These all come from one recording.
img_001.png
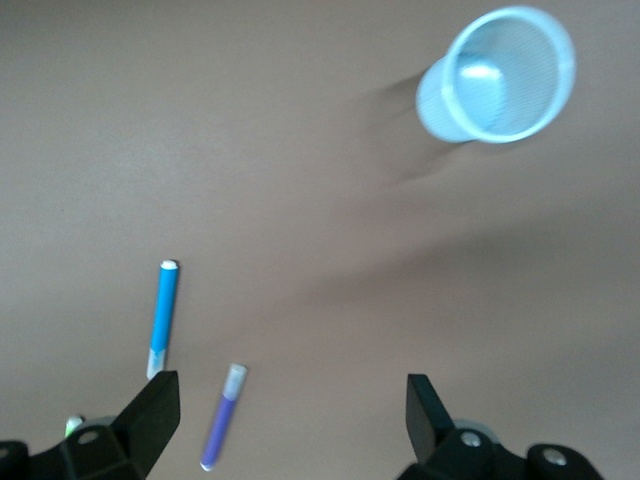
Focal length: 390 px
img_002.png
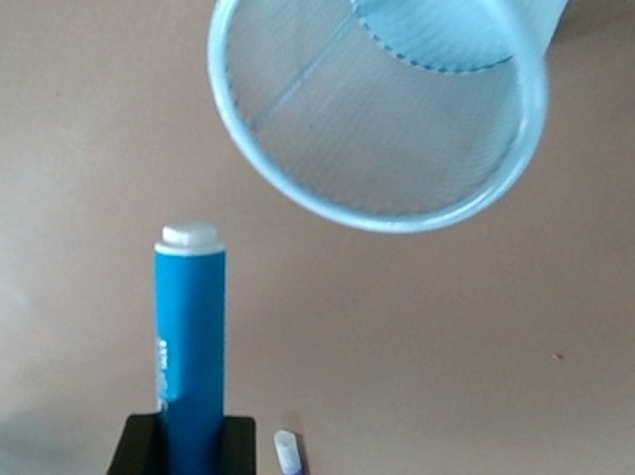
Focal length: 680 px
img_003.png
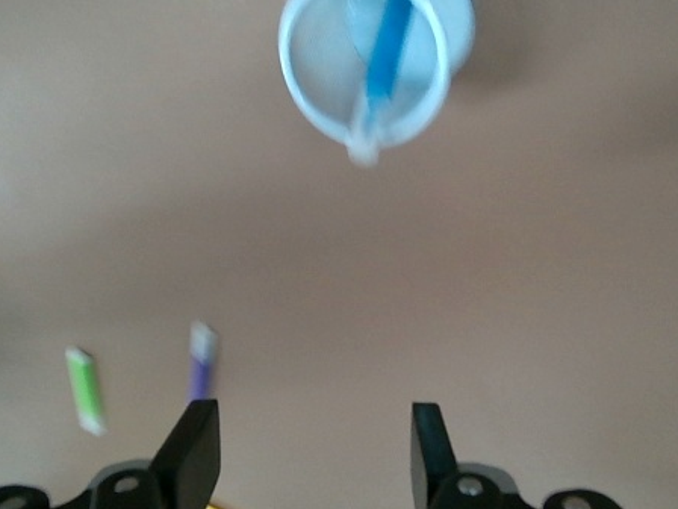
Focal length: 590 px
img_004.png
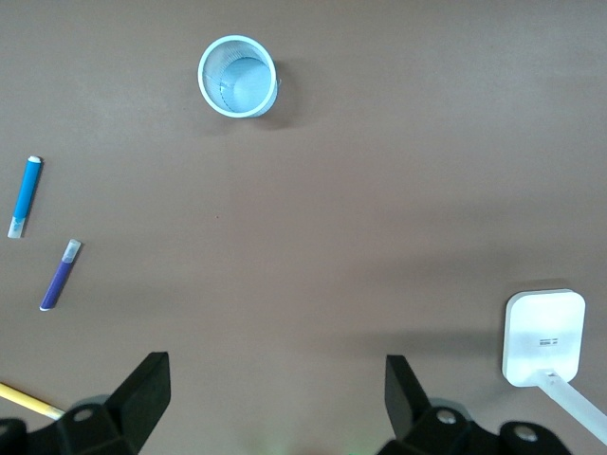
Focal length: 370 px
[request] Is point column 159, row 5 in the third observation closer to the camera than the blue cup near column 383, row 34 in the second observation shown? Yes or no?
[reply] no
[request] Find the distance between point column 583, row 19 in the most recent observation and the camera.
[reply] 19.6 inches
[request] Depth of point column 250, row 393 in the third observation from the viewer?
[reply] 24.5 inches
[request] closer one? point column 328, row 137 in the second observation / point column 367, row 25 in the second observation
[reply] point column 328, row 137 in the second observation
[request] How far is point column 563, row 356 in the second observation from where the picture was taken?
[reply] 13.4 inches
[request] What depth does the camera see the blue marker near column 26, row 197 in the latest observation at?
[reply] 21.5 inches
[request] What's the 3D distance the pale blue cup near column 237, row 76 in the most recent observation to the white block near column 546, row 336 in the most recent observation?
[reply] 24.9 inches
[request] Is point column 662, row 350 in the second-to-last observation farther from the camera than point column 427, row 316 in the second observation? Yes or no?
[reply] yes
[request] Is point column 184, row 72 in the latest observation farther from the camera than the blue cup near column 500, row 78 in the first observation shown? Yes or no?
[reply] yes
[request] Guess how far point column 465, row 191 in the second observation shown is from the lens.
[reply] 7.4 inches
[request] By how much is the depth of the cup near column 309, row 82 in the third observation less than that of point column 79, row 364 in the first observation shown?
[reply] 4.0 inches
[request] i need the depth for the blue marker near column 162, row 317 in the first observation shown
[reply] 15.8 inches
